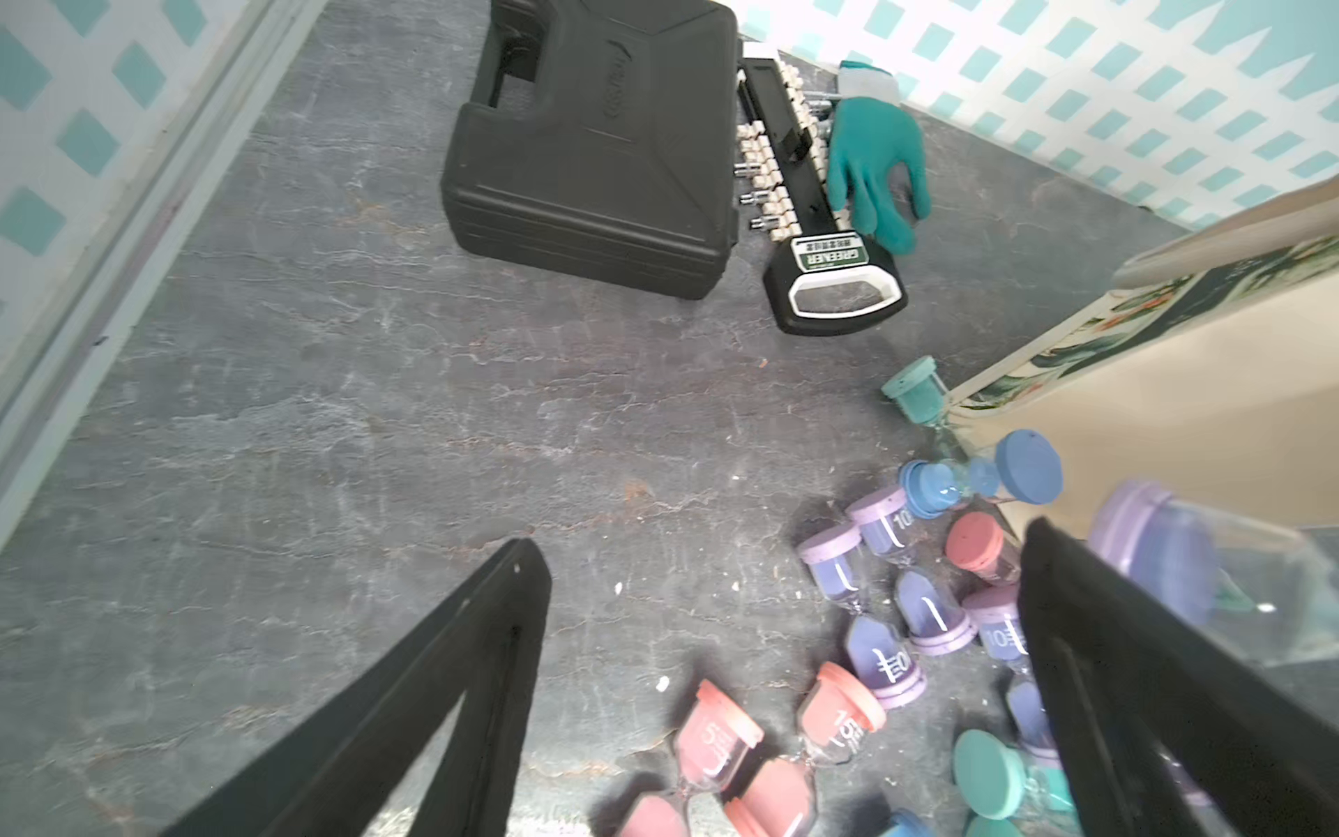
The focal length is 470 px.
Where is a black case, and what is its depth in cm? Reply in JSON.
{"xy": [593, 184], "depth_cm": 31.9}
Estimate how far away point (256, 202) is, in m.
0.320
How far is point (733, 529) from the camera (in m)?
0.355
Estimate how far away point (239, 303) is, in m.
0.290
